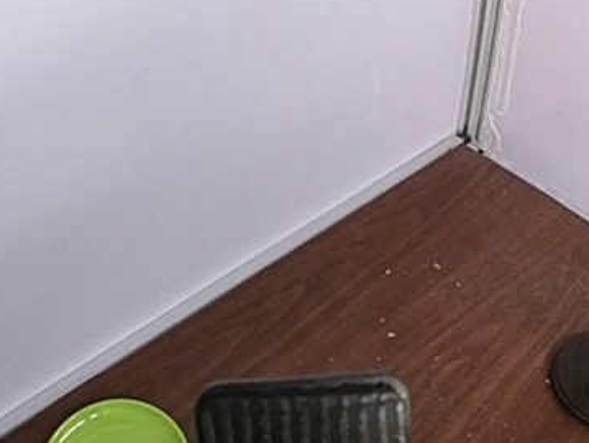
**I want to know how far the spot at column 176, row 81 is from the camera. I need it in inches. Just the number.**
18.6

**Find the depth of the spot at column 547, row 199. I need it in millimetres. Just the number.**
701

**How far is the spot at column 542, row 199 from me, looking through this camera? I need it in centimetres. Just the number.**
70.2

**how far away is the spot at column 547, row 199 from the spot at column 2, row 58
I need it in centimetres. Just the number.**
66.2

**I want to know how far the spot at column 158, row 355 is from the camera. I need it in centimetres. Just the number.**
56.1

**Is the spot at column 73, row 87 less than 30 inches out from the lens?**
Yes.

